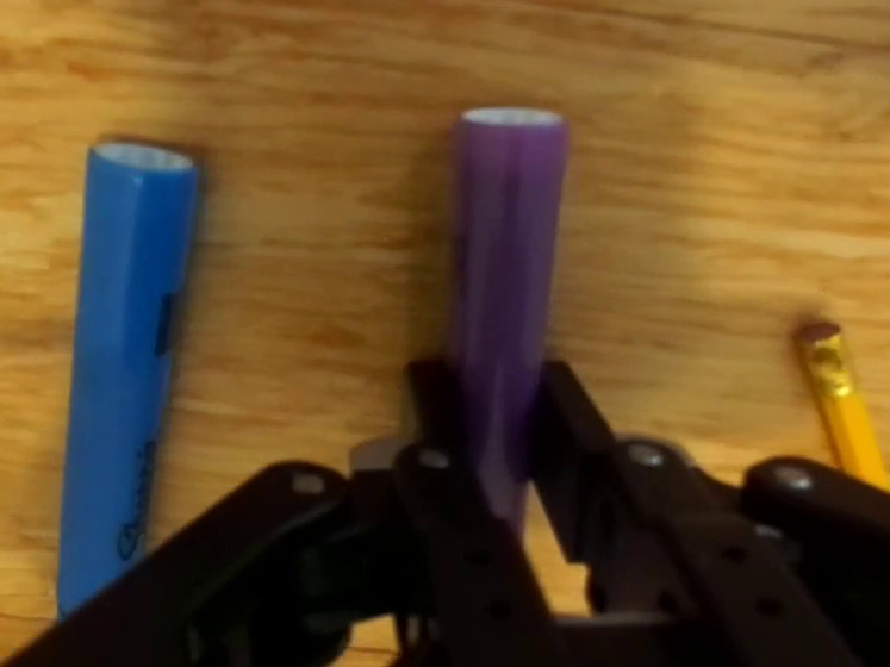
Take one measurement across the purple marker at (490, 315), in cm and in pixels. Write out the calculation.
Actual size ≈ 1.7 cm
Opposite edges: (450, 312), (546, 321)
Apparent size = sqrt((546 - 450)^2 + (321 - 312)^2) = 96 px
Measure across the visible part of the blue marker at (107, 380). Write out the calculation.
Actual size ≈ 1.7 cm
Opposite edges: (71, 378), (169, 386)
Apparent size = sqrt((169 - 71)^2 + (386 - 378)^2) = 98 px
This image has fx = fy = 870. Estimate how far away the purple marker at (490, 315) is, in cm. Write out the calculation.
Depth = focal length * actual size / apparent size = 870 * 1.7 / 96 = 15.4 cm
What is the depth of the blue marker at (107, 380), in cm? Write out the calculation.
Depth = focal length * actual size / apparent size = 870 * 1.7 / 98 = 15.1 cm
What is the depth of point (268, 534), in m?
0.11
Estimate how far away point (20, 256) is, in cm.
16.0
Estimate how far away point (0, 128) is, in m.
0.15
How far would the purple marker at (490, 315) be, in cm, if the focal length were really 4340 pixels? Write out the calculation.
Depth = focal length * actual size / apparent size = 4340 * 1.7 / 96 = 76.9 cm
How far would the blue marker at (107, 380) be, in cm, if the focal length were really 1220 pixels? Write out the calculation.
Depth = focal length * actual size / apparent size = 1220 * 1.7 / 98 = 21.2 cm
